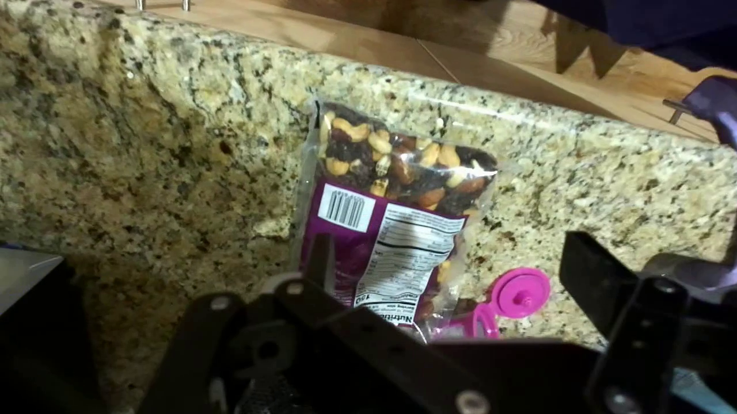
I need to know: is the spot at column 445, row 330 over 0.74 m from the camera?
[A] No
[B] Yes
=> A
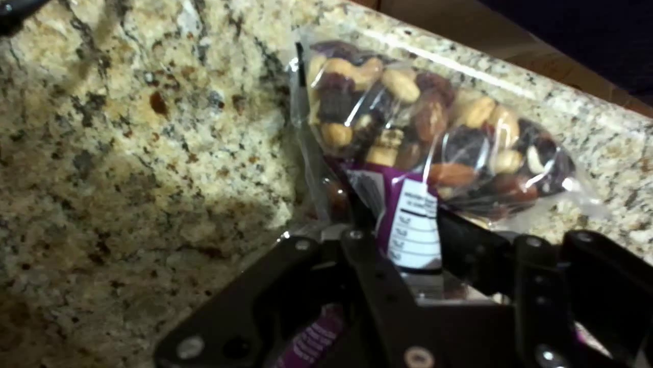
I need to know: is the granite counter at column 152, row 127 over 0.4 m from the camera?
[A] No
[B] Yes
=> A
